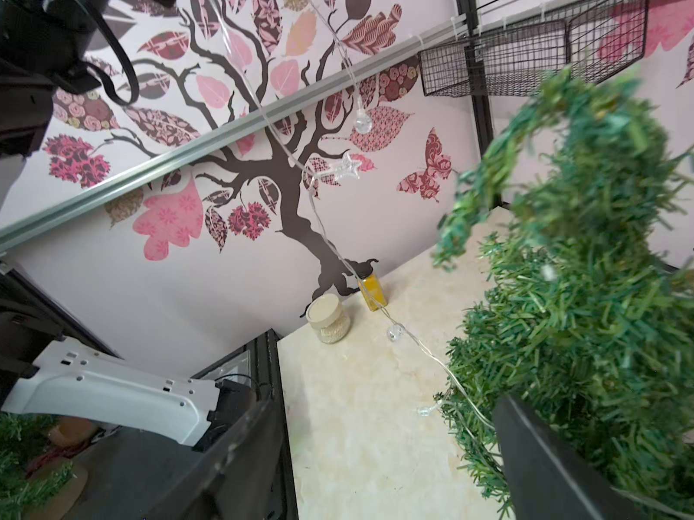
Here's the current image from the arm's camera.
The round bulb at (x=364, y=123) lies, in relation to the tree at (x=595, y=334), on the left side of it in the image.
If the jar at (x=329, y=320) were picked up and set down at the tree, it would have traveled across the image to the right.
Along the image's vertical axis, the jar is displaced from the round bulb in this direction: down.
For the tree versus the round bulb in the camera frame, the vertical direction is down.
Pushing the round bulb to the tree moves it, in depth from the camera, closer
